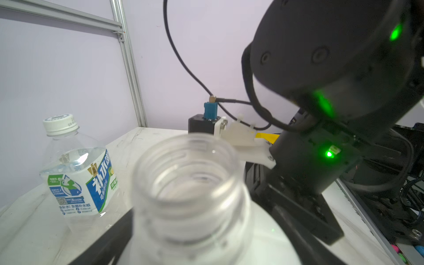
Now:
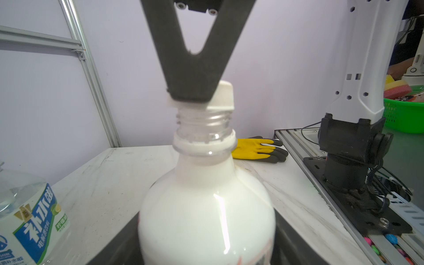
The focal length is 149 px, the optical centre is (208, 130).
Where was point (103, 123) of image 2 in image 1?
[134, 103]
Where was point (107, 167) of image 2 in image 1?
[138, 144]
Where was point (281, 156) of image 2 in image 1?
hidden
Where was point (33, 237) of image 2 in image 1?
[98, 190]
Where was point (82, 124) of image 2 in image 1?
[117, 102]
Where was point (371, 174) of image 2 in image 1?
[407, 186]
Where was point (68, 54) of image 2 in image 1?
[111, 36]
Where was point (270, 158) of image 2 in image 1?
hidden
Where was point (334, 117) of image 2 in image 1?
moved
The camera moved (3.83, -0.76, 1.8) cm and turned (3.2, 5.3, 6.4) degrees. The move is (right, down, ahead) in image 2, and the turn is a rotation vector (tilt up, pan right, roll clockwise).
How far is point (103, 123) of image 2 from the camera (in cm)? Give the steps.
In image 1: (134, 103)
Lens distortion: small
With the camera's turn undone = (134, 103) rotated by (-3.2, -5.3, -6.4) degrees = (114, 120)
Parallax in x = 114 - 103 = 11 px
Pixels from centre = 114 - 208 = -94 px
Depth = (focal length · move right - pixels from centre · move ahead) / parallax = (149 · 3.83 - (-94) · 1.8) / 11 = (570.67 - (-169.2)) / 11 = 739.87 / 11 = 67.3 cm
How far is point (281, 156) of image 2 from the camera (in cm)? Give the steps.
In image 1: hidden, so can't triangulate
Estimated depth ≈ 42.2 cm
